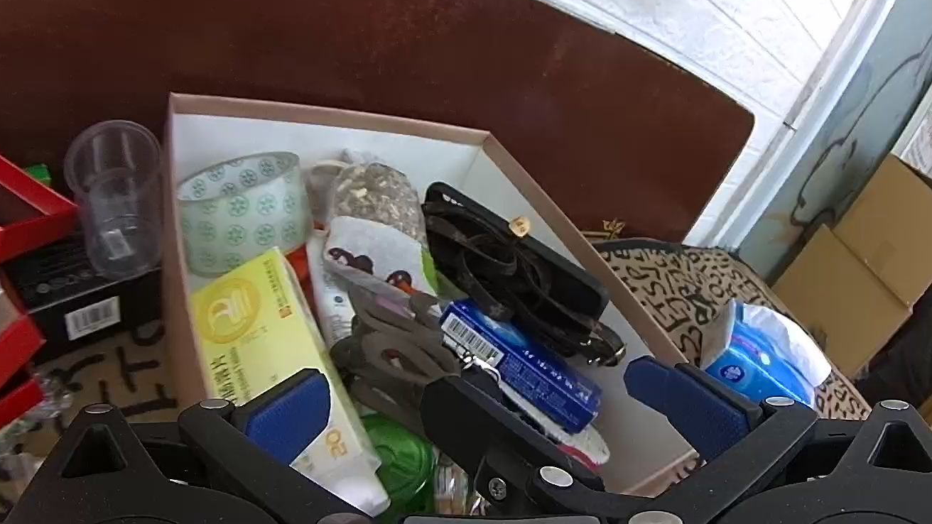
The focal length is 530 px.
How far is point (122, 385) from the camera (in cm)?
24.0
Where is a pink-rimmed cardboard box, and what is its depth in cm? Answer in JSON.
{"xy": [337, 115], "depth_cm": 35.5}
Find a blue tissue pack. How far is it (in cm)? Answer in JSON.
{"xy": [763, 360], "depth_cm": 49.0}
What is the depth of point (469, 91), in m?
0.420
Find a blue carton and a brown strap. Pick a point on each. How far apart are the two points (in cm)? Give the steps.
Blue carton: at (521, 367), depth ≈ 30.8 cm
Brown strap: at (514, 260), depth ≈ 33.2 cm
Difference in the image plane ≈ 6.2 cm
Depth difference = 33.2 - 30.8 = 2.4 cm
Straight-line distance = √(difference in the image plane² + depth difference²) = √(6.2² + 2.4²) = 6.6 cm
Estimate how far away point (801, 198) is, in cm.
112.4
